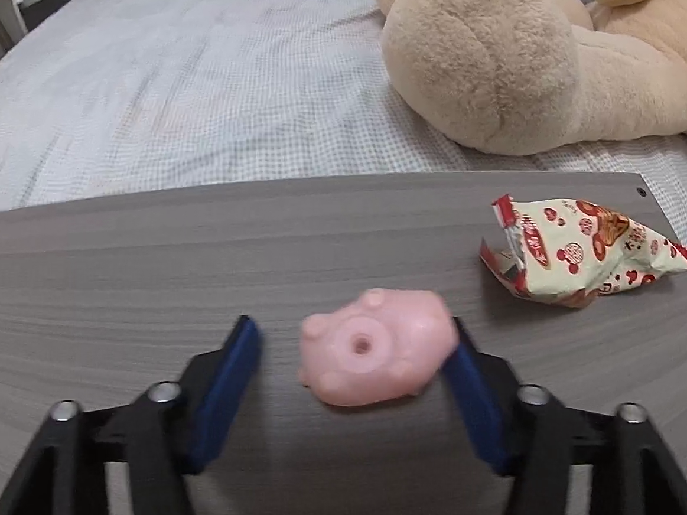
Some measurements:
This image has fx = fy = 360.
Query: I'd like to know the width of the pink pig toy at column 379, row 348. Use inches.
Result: 1.8 inches.
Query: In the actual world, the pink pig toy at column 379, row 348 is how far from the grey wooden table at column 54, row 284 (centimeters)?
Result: 15.4 centimeters.
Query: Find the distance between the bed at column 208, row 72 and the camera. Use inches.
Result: 16.6 inches.
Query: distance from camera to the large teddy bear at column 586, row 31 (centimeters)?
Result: 31.9 centimeters.
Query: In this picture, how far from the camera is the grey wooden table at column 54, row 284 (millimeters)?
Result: 130 millimeters.
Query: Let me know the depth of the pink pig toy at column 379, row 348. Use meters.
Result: 0.096 meters.
